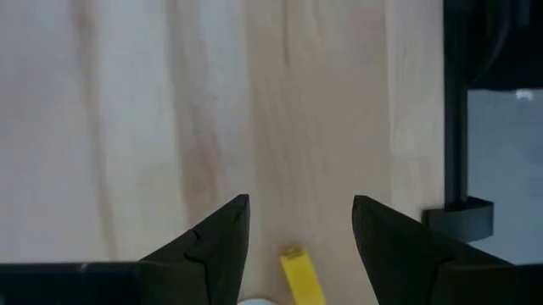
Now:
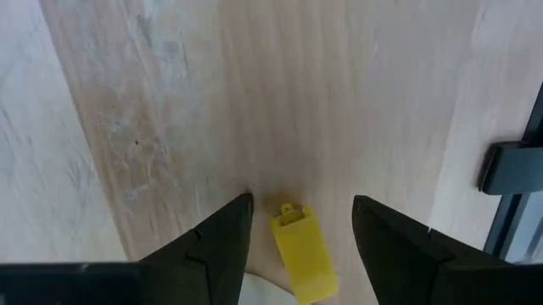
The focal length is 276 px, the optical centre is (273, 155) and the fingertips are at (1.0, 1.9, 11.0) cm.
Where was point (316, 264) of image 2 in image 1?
[311, 287]
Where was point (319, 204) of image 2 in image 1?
[312, 247]
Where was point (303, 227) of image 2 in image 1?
[301, 261]
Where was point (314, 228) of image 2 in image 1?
[309, 262]
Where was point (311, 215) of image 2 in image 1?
[307, 253]
